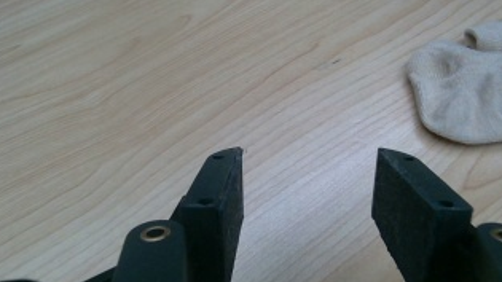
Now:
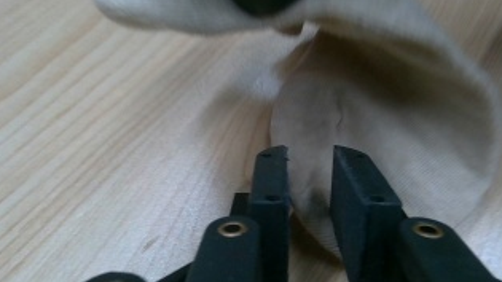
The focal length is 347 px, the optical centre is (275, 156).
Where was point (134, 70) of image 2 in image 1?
[458, 35]
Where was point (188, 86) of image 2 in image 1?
[500, 50]
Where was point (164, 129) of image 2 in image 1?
[487, 71]
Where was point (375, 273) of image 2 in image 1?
on the gripper
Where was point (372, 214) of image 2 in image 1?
on the gripper
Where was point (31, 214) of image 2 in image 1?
[405, 97]
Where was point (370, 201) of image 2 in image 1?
on the gripper
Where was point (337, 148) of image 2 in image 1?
on the gripper
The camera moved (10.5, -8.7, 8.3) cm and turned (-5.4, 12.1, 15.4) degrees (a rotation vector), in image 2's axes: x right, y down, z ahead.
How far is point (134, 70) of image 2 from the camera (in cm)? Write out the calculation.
Match in image 1: (458, 35)
Lens distortion: small
Corrected for the turn = (458, 35) rotated by (5.4, -12.1, -15.4) degrees = (339, -26)
Disparity in x = 339 - 134 = 205 px
Pixels from centre = 339 - 275 = 64 px
Depth = (focal length * move right - pixels from centre * move ahead) / disparity = (347 * 10.5 - 64 * 8.3) / 205 = (3643.5 - 531.2) / 205 = 3112.3 / 205 = 15.2 cm
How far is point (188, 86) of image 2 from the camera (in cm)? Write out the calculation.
Match in image 1: (500, 50)
Lens distortion: small
Corrected for the turn = (500, 50) rotated by (5.4, -12.1, -15.4) degrees = (378, -19)
Disparity in x = 378 - 188 = 190 px
Pixels from centre = 378 - 275 = 103 px
Depth = (focal length * move right - pixels from centre * move ahead) / disparity = (347 * 10.5 - 103 * 8.3) / 190 = (3643.5 - 854.9) / 190 = 2788.6 / 190 = 14.7 cm
